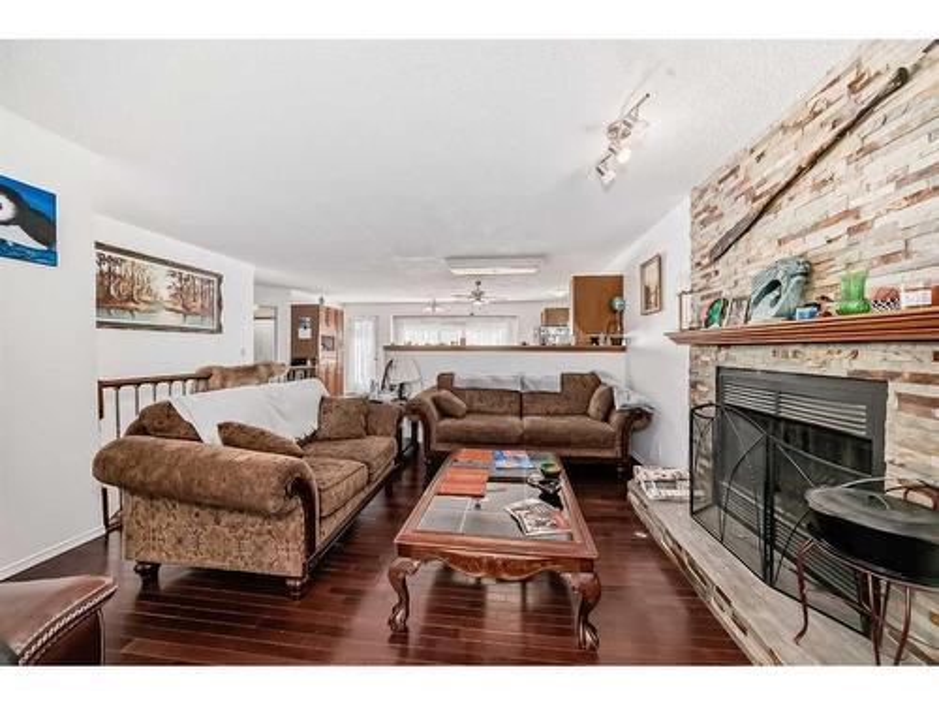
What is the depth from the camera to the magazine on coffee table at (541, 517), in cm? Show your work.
Edges: (505, 507), (570, 532)
True size parallel to the image plane ≈ 31.2 cm
Apparent size = sqrt((570 - 505)^2 + (532 - 507)^2) = 70 px
Focal length ≈ 400 px
Distance from the camera = focal length * true size / apparent size = 400 * 31.2 / 70 = 178.3 cm
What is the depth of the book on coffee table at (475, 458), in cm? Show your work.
Edges: (452, 457), (492, 459)
True size parallel to the image plane ≈ 27.6 cm
Apparent size = sqrt((492 - 452)^2 + (459 - 457)^2) = 40 px
Distance from the camera = focal length * true size / apparent size = 400 * 27.6 / 40 = 276.0 cm
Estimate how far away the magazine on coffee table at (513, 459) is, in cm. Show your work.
Edges: (492, 461), (534, 463)
True size parallel to the image plane ≈ 28.1 cm
Apparent size = sqrt((534 - 492)^2 + (463 - 461)^2) = 42 px
Distance from the camera = focal length * true size / apparent size = 400 * 28.1 / 42 = 267.6 cm
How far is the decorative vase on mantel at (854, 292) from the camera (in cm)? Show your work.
Edges: (852, 271), (852, 315)
True size parallel to the image plane ≈ 15.7 cm
Apparent size = 315 - 271 = 44 px
Distance from the camera = focal length * true size / apparent size = 400 * 15.7 / 44 = 142.7 cm
